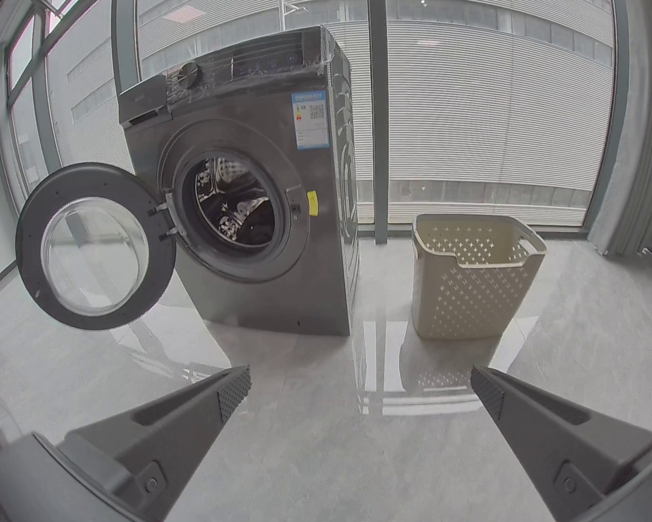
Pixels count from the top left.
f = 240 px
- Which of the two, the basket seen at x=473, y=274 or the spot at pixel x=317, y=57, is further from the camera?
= basket seen at x=473, y=274
